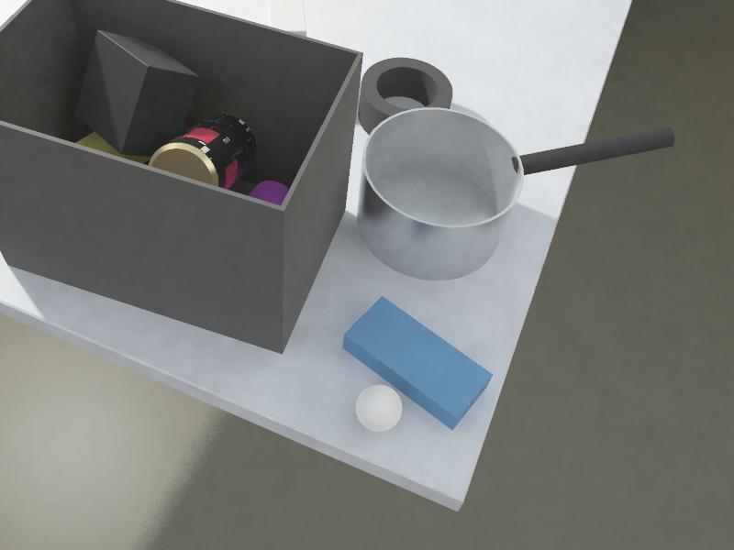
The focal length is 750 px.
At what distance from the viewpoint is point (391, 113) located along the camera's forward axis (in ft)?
2.890

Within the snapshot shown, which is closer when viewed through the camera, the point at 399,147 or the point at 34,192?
the point at 34,192

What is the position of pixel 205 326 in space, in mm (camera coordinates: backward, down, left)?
(-740, 51, 161)

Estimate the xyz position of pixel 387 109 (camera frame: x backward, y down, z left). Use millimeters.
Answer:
(-884, -196, -24)

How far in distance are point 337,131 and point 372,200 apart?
0.111 meters

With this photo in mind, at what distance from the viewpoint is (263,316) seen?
690 millimetres

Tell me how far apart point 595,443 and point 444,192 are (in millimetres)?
920

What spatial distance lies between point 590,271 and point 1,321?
4.465ft

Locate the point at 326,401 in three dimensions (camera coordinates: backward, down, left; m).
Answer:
(-0.712, 0.120, 0.039)

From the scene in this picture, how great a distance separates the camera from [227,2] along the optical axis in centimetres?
104.9

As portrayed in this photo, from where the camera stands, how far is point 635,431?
5.248ft

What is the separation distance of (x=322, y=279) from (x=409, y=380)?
0.519 ft

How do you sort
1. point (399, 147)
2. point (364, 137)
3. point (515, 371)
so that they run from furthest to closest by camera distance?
point (515, 371) > point (364, 137) > point (399, 147)

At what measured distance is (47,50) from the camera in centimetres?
71.4

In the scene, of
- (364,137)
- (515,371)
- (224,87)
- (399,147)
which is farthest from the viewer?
(515,371)

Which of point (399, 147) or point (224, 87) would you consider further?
point (399, 147)

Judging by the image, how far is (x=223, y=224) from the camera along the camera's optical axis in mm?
594

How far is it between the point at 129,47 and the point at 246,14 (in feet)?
1.253

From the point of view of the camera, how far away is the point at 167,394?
60.75 inches

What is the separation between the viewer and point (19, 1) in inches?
39.61

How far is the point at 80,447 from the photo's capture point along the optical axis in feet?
4.794

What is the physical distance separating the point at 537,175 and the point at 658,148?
0.506 ft
